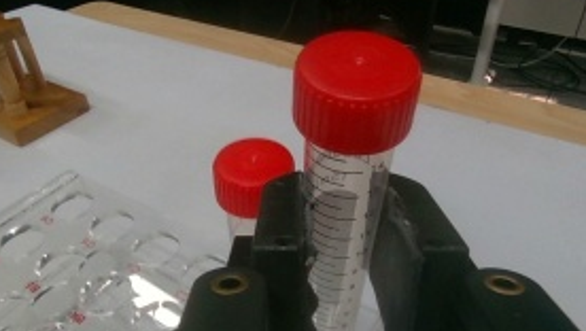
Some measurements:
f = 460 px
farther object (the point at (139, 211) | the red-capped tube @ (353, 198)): the point at (139, 211)
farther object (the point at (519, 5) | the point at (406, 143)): the point at (519, 5)
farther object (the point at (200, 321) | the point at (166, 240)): the point at (166, 240)
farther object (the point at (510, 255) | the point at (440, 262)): the point at (510, 255)
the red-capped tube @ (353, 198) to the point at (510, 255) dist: 21.6 cm
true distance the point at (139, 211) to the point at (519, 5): 160.8 cm
